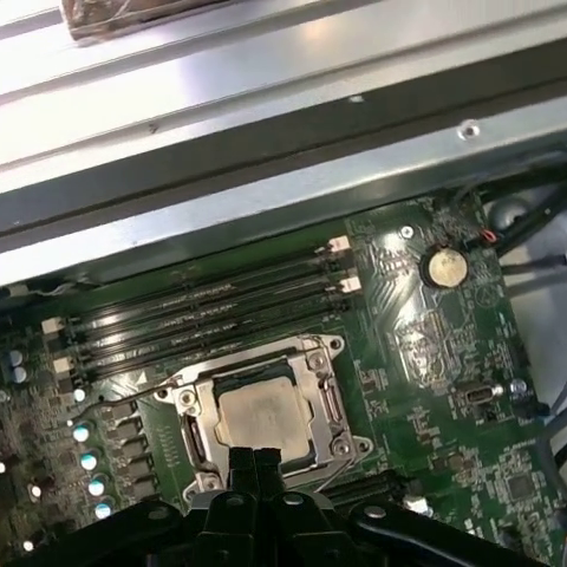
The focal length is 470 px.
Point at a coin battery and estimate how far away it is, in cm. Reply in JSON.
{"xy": [445, 266], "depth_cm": 24.1}
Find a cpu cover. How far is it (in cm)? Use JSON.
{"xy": [328, 402], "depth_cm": 23.9}
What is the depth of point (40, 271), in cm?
9.8
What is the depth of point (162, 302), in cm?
24.5
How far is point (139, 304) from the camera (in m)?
0.245
